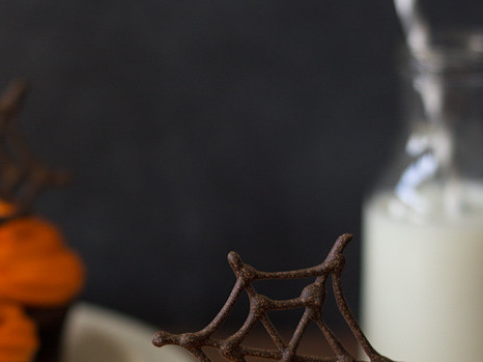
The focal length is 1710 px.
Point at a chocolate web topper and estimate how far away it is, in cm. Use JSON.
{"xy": [281, 346], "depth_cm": 49.4}
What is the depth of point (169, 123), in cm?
84.3
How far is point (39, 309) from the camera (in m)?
0.73
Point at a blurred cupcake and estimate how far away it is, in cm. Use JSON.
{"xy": [16, 267], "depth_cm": 72.2}
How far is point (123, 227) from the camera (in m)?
0.86
